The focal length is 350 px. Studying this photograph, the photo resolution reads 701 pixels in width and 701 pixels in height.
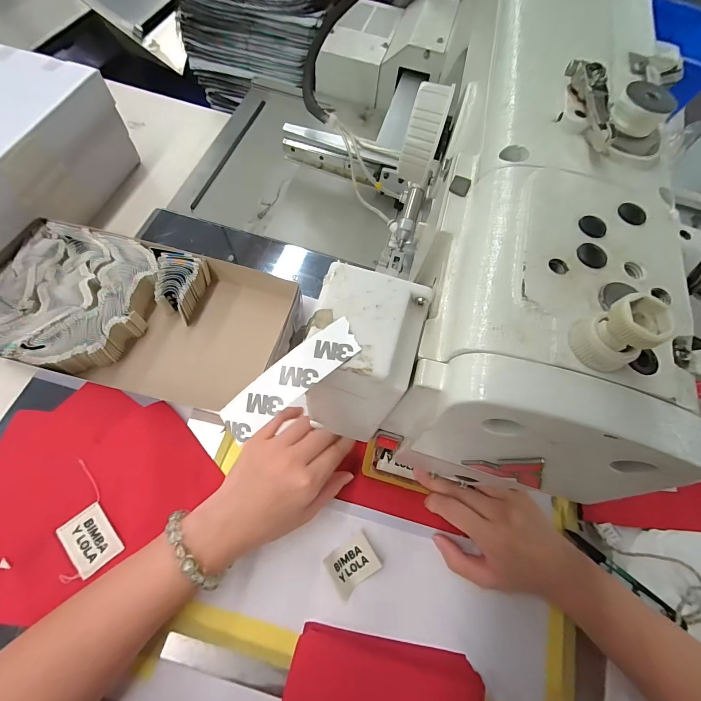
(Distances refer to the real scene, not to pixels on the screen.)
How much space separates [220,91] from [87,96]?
1.146 ft

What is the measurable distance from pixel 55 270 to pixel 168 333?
132mm

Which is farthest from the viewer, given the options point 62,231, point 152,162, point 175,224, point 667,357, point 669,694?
point 152,162

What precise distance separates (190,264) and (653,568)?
568 millimetres

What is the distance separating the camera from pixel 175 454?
12.86 inches

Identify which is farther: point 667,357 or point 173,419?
point 173,419

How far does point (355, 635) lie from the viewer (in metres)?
0.290

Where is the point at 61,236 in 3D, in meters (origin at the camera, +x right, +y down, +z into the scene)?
(-0.324, -0.128, 0.387)

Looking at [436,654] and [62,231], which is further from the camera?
[62,231]

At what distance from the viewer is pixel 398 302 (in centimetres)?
13.6

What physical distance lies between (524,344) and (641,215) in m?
0.091

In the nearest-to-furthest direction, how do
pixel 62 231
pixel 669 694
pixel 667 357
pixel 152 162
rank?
pixel 667 357 < pixel 669 694 < pixel 62 231 < pixel 152 162

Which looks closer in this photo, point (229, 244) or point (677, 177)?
point (229, 244)

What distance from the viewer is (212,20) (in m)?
0.583

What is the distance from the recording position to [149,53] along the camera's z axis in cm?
90.8

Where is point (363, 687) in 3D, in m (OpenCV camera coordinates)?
(0.010, 0.269, 0.276)

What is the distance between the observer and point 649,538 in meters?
0.340

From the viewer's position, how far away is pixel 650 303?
10.6 centimetres

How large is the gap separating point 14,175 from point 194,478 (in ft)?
1.203

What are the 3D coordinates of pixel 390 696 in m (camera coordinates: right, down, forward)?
(0.032, 0.278, 0.277)

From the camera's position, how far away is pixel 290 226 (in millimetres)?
479

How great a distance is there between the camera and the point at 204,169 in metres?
0.521

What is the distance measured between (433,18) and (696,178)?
57.9 centimetres
